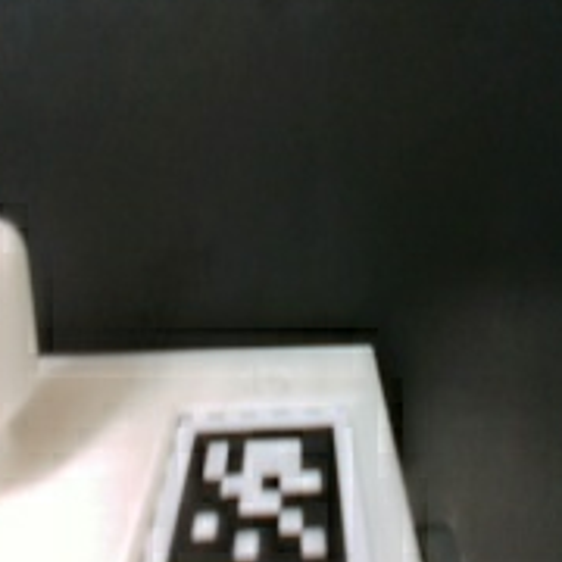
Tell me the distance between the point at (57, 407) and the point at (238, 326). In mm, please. 30 millimetres.
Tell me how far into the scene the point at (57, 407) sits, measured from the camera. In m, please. 0.079 metres.
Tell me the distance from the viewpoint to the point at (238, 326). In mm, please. 92 millimetres.
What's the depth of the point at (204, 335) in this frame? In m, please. 0.093 metres.
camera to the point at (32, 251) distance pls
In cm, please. 9.2 centimetres.
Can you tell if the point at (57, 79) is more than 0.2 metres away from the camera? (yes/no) No.
